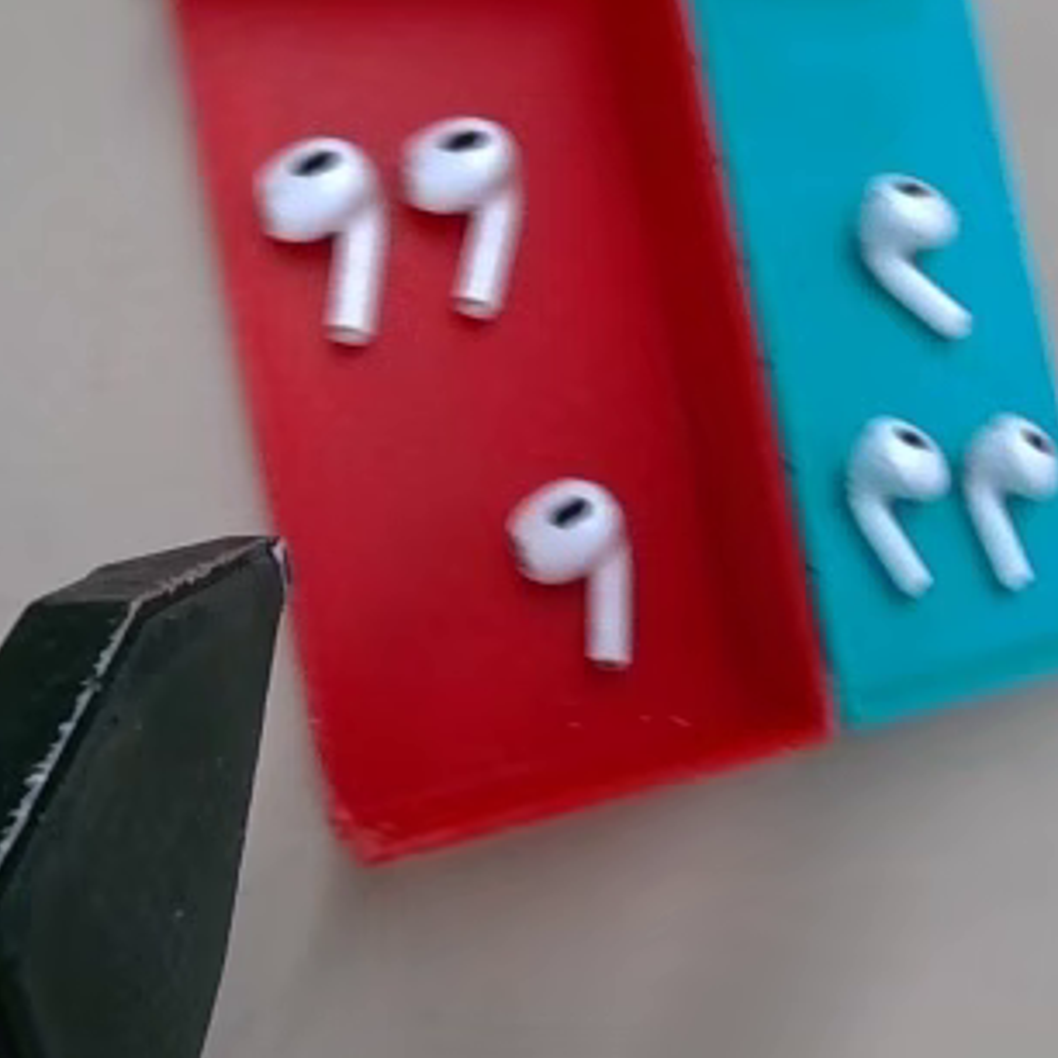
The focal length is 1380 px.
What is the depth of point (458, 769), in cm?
21.5
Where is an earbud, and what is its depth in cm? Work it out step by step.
Pixel: (565, 527)
Edge pixels: (555, 481), (600, 662)
Size in the image = √((600 − 555)² + (662 − 481)²) = 187 px
Actual size ≈ 3.0 cm
Distance = focal length × actual size / size in the image = 1380 × 3.0 / 187 = 22.1 cm
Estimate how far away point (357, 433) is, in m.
0.216
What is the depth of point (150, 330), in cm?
21.1
